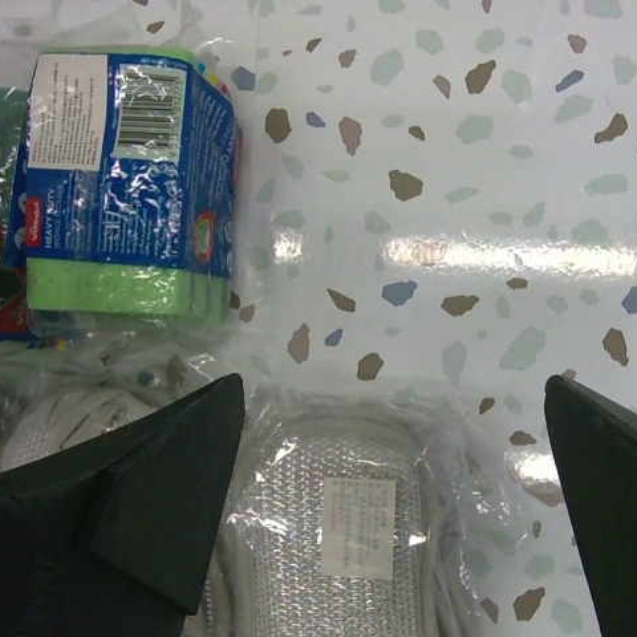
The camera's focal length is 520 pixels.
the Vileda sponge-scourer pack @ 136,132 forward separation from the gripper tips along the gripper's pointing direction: 12.3 centimetres
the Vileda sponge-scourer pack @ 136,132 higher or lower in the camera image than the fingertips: Higher
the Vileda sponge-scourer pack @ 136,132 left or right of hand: Left
